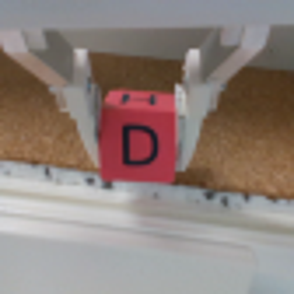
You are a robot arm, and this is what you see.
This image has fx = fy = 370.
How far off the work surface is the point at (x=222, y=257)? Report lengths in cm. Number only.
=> 0.0
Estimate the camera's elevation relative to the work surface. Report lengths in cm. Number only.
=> 12.6
